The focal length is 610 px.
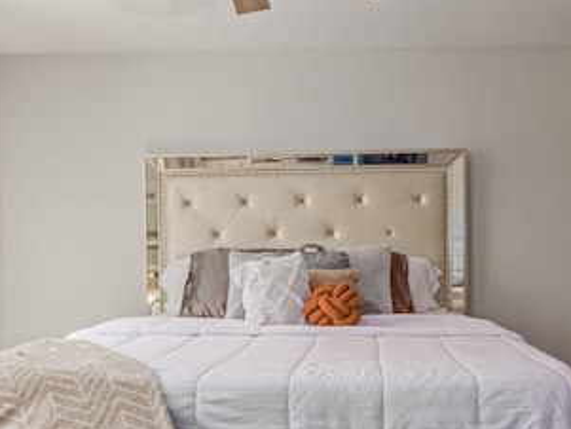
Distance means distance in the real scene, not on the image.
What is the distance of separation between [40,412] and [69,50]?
9.17 feet

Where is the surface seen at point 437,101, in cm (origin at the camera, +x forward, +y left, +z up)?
(355, -89, 65)

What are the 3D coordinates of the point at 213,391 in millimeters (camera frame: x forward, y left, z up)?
(1498, 178, -447)

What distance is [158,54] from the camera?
3.74 metres

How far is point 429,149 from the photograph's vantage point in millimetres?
3473

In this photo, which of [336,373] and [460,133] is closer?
[336,373]

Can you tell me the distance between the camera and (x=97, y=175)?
12.3 feet

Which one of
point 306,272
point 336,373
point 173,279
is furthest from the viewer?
point 173,279

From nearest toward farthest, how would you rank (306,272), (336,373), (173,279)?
(336,373) < (306,272) < (173,279)

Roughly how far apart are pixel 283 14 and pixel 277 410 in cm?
224

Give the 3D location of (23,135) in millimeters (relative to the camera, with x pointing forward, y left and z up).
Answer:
(3796, 1565, 460)

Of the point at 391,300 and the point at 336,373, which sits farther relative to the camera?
the point at 391,300

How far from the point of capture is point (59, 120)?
379cm

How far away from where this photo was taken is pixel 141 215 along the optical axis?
369cm

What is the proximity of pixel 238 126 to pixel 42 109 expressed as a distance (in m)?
1.19

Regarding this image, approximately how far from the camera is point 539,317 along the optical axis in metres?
3.38

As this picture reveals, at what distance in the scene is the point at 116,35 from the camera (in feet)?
11.4

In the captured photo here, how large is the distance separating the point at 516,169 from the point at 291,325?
1.76m

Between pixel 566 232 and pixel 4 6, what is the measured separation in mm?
3191

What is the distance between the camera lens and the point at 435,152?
3.44m

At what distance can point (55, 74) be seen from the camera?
3.80 m

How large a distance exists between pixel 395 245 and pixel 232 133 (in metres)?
1.17

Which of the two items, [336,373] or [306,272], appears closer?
[336,373]
